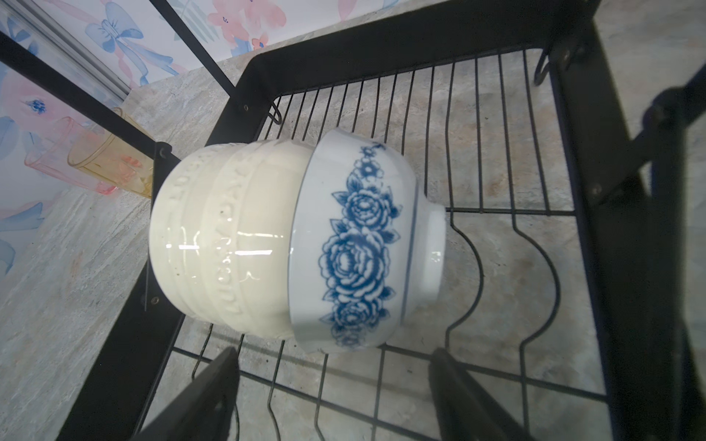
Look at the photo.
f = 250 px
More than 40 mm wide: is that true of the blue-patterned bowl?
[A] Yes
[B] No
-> [A]
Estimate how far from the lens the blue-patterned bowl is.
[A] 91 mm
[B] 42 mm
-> [A]
